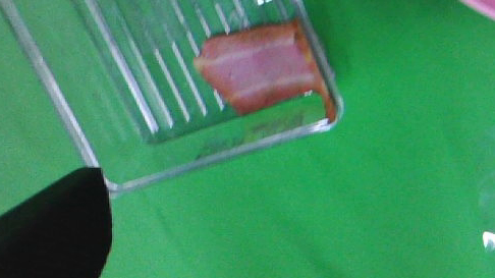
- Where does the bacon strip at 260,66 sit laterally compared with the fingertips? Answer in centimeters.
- left by 2.7 cm
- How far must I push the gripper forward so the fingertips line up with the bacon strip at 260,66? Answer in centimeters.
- about 16.2 cm
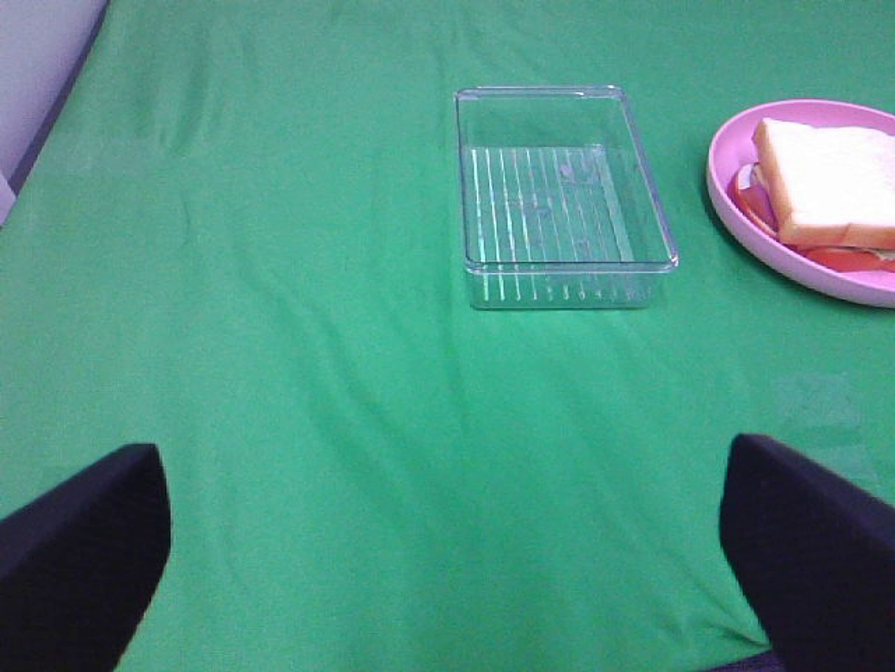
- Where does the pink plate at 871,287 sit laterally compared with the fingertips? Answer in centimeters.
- right by 27.7 cm
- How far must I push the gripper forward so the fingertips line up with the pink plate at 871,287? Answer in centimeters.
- about 31.4 cm
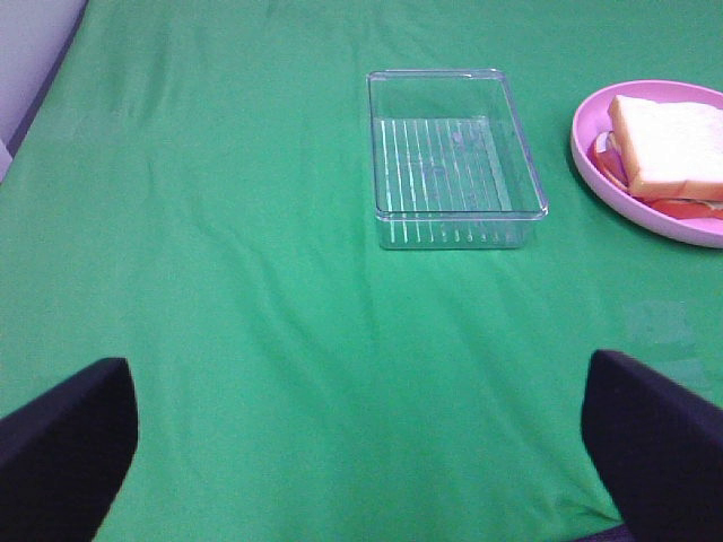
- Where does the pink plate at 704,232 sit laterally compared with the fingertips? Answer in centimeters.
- right by 27.7 cm
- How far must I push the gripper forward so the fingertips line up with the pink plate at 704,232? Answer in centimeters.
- about 31.4 cm
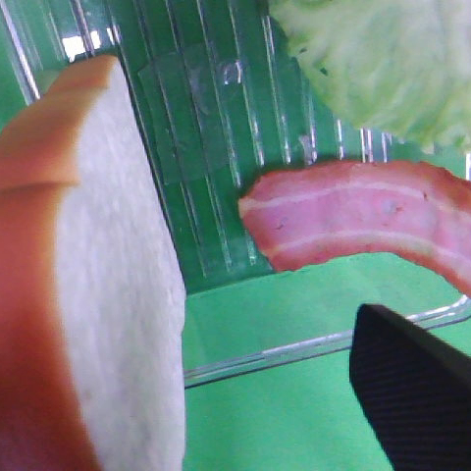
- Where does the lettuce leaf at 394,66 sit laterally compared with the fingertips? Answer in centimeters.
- right by 7.7 cm
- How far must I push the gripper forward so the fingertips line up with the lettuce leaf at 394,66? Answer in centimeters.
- about 6.8 cm
